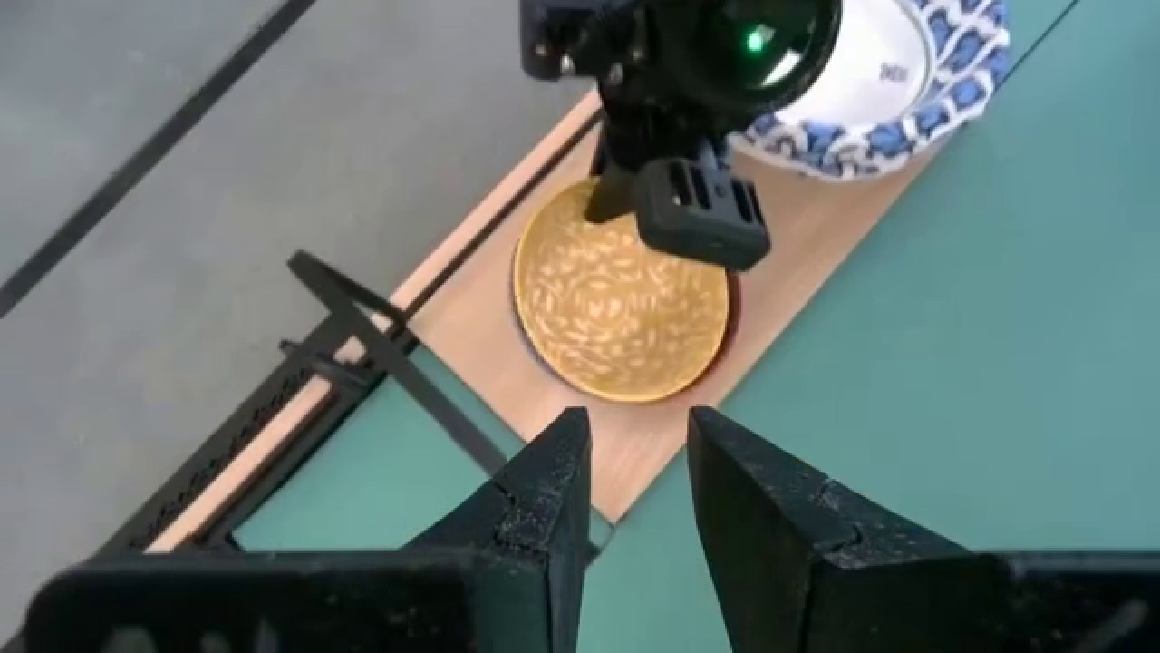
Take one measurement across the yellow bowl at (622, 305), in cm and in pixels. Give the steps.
Real size: about 12.5 cm
Opposite edges: (520, 238), (706, 368)
Apparent size = sqrt((706 - 520)^2 + (368 - 238)^2) = 227 px
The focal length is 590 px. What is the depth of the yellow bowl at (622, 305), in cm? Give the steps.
Distance from the camera = focal length * real size / apparent size = 590 * 12.5 / 227 = 32.5 cm
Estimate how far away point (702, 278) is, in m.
0.332
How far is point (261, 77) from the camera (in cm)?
157.6
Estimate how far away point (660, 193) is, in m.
0.226
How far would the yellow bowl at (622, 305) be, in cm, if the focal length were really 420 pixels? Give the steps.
Distance from the camera = focal length * real size / apparent size = 420 * 12.5 / 227 = 23.1 cm
